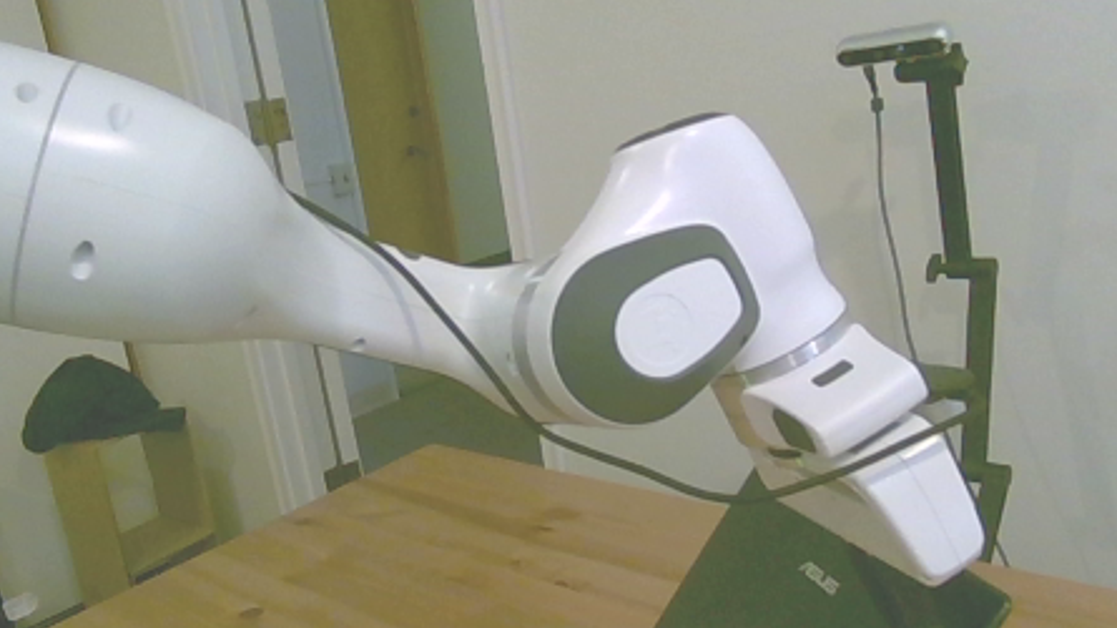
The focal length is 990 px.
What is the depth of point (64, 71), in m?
0.377
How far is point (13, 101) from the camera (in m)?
0.357
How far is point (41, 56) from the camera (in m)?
0.380
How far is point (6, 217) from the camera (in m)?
0.354
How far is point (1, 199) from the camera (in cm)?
35.2
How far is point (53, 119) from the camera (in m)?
0.369
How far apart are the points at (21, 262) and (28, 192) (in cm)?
3.5
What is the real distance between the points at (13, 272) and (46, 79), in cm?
7.3
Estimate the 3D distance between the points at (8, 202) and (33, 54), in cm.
6.6
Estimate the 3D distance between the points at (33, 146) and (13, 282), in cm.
5.2
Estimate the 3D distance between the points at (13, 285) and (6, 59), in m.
0.084
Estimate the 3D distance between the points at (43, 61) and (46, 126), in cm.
3.6
